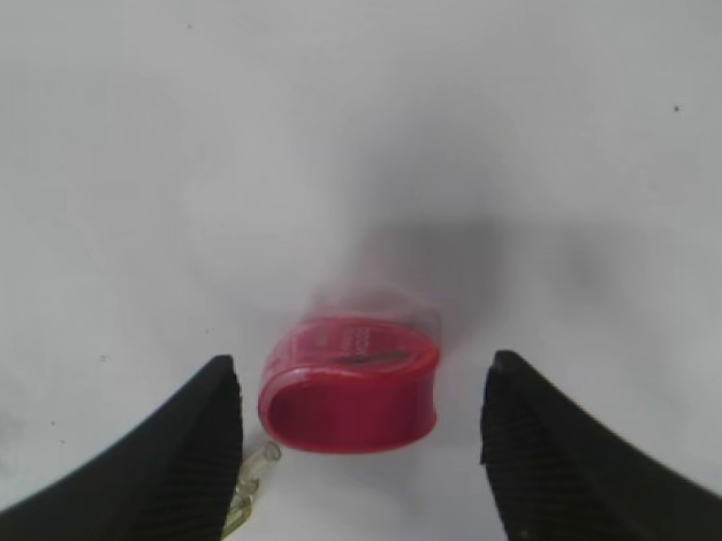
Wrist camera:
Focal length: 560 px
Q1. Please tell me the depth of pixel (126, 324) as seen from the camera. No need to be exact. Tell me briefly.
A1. Approximately 0.16 metres.

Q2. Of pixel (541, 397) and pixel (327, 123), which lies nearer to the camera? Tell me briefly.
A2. Pretty sure it's pixel (541, 397).

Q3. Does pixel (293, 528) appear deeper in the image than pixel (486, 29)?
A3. yes

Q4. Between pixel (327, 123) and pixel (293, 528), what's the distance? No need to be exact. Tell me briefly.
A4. Just about 0.11 metres.

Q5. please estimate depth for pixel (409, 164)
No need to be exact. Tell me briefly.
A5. Roughly 0.14 metres.

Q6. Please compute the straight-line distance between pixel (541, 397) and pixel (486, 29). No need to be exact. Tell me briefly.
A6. About 0.09 metres, straight-line.

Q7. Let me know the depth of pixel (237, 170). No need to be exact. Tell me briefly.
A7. It's 0.14 metres away.

